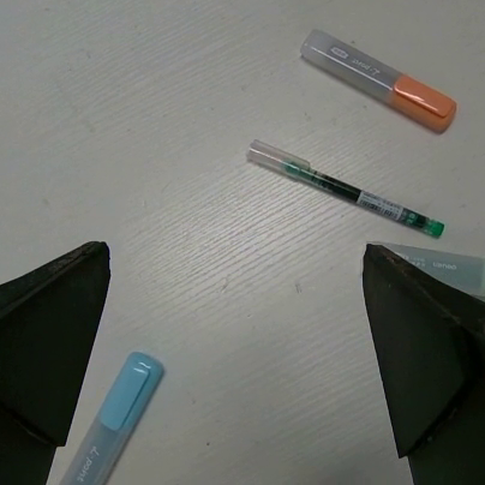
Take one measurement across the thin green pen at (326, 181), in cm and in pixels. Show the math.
Actual size ≈ 14.2 cm
Endpoints: (250, 149), (444, 230)
Size in pixels = √((444 - 250)² + (230 - 149)²) = 210 px
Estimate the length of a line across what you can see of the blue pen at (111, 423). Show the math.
Actual size ≈ 2.4 cm
Endpoints: (97, 416), (131, 434)
Size in pixels = √((131 - 97)² + (434 - 416)²) = 38 px
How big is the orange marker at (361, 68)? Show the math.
Actual size ≈ 11.8 cm
Endpoints: (307, 39), (452, 119)
Size in pixels = √((452 - 307)² + (119 - 39)²) = 166 px
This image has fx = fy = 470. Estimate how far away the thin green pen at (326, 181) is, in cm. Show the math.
Depth = focal length × actual size / size in pixels = 470 × 14.2 / 210 = 31.8 cm
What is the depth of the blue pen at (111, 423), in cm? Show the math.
Depth = focal length × actual size / size in pixels = 470 × 2.4 / 38 = 29.7 cm
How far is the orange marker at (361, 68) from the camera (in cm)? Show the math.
Depth = focal length × actual size / size in pixels = 470 × 11.8 / 166 = 33.4 cm
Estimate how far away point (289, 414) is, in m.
0.293
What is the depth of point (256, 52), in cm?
35.9
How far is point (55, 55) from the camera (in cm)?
37.2
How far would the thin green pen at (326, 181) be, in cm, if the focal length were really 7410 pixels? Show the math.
Depth = focal length × actual size / size in pixels = 7410 × 14.2 / 210 = 501.1 cm
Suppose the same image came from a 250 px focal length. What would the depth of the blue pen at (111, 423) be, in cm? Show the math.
Depth = focal length × actual size / size in pixels = 250 × 2.4 / 38 = 15.8 cm
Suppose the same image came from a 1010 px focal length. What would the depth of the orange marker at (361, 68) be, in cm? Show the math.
Depth = focal length × actual size / size in pixels = 1010 × 11.8 / 166 = 71.8 cm
